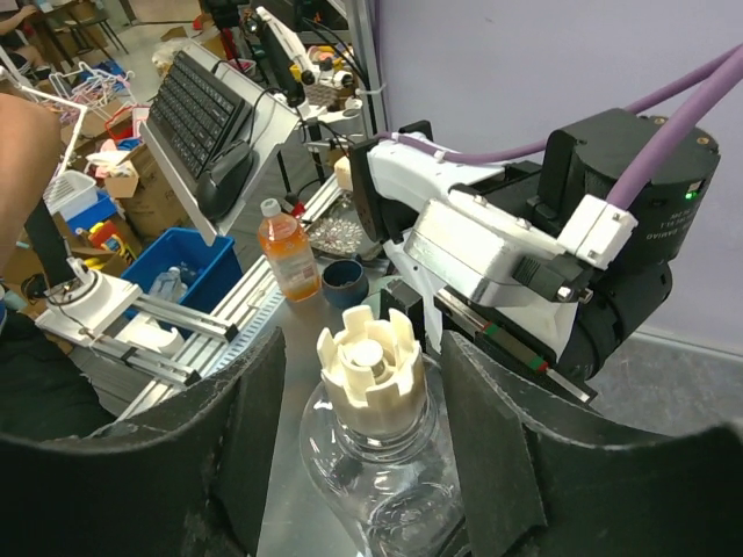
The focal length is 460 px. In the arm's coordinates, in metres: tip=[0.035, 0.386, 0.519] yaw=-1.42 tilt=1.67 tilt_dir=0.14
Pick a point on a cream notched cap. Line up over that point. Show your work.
Cream notched cap: at (373, 360)
Spot straight below the gripper: (363, 342)
Error right in the image ≈ 0.005 m
Error up in the image ≈ -0.016 m
Image right, in the arm's axes = (cos(yaw), sin(yaw)) = (cos(-1.42), sin(-1.42)) = (0.150, -0.989)
Image up, in the arm's axes = (-sin(yaw), cos(yaw)) = (0.989, 0.150)
Move = error right × image right + error up × image up = 0.005 × (0.150, -0.989) + (-0.016) × (0.989, 0.150) = (-0.015, -0.007) m
New position = tip + move = (0.035, 0.386) + (-0.015, -0.007) = (0.020, 0.379) m
Length of the move = √((-0.015)² + (-0.007)²) = 0.017 m
Lined up to begin with (within 0.02 m)? 0.017 < 0.02, so yes
